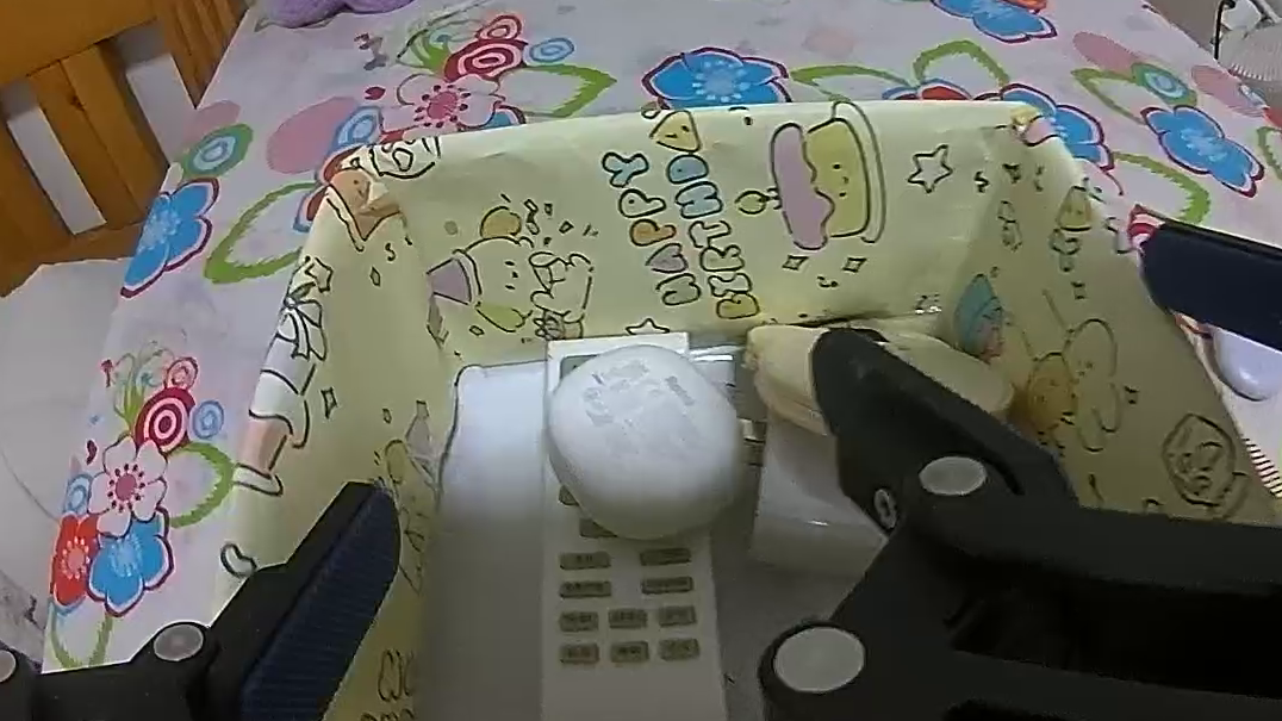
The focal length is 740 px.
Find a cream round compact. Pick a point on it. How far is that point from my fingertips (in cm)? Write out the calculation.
Where the fingertips would meet: at (665, 482), depth ≈ 13.1 cm
Cream round compact: at (643, 437), depth ≈ 17.5 cm
Forward = object depth − fingertip depth = 17.5 − 13.1 = 4.4 cm
Right of the fingertips ≈ -0.5 cm
Down from the fingertips ≈ 0.1 cm
Total distance = √(forward² + right² + down²) = √(4.4² + (-0.5)² + 0.1²) = 4.4 cm
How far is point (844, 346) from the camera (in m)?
0.107
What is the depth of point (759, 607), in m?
0.185
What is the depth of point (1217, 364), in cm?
23.7
